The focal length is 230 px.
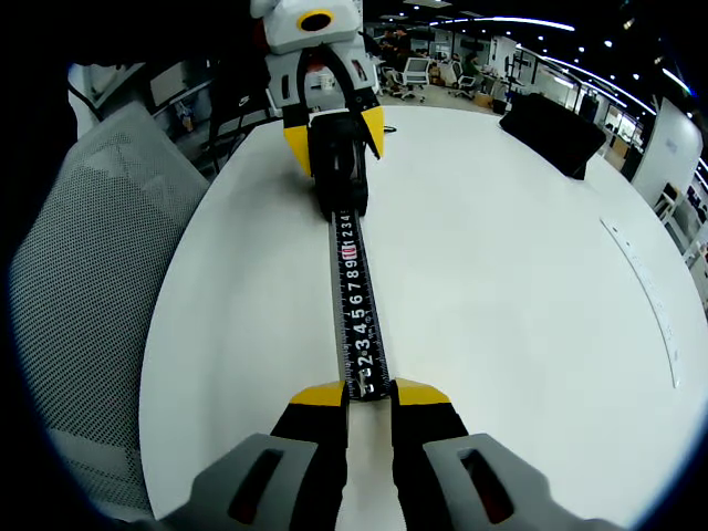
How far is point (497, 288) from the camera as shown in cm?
15.9

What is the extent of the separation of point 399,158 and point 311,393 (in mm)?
285

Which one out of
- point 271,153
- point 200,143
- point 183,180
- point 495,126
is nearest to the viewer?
point 183,180

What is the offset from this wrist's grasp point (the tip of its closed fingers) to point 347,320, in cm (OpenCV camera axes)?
(-1.3, -3.3, 1.1)

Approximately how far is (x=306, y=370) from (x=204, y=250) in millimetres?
164

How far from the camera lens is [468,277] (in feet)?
0.546

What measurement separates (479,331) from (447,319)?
0.024m

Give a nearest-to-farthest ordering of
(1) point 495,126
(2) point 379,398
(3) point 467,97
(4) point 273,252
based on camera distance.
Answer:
(2) point 379,398, (4) point 273,252, (1) point 495,126, (3) point 467,97

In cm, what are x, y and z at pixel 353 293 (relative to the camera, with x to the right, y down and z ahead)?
(-0.6, 1.4, 14.9)

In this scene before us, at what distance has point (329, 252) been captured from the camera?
0.186 metres

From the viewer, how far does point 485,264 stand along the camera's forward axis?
0.172 metres

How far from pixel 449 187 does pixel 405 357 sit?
0.634 ft

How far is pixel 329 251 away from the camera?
0.611ft

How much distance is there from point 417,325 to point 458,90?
195.97 inches

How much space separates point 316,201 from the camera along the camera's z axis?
22.8 cm

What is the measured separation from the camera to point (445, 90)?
340.5 cm

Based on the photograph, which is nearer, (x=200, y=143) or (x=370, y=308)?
(x=370, y=308)

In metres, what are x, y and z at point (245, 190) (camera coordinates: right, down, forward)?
(-0.148, -0.102, 0.256)

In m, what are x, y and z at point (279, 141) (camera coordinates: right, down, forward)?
(-0.149, -0.233, 0.352)

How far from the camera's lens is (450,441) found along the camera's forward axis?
57mm

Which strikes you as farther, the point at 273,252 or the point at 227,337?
the point at 273,252

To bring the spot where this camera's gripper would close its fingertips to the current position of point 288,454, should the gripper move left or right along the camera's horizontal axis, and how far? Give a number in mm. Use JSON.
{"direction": "left", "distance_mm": 26}

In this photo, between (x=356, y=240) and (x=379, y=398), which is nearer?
(x=379, y=398)

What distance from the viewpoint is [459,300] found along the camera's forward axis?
0.155 meters

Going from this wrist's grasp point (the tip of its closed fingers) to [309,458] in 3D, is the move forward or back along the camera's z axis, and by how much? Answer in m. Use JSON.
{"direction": "back", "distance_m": 0.076}

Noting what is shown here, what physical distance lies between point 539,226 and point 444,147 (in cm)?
18.8

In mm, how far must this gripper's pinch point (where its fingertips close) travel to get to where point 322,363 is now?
30
